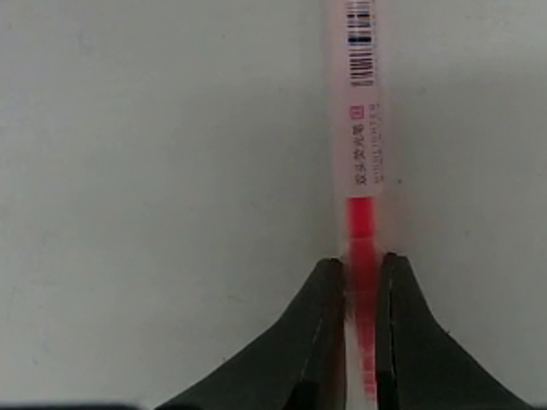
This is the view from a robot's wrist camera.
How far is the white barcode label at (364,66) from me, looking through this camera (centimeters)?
14.1

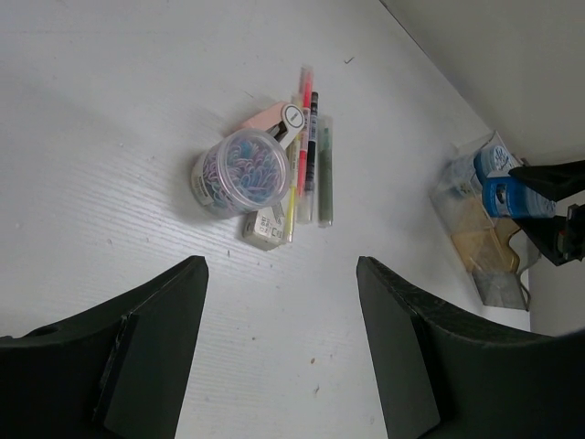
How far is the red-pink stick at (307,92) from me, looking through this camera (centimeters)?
36.7

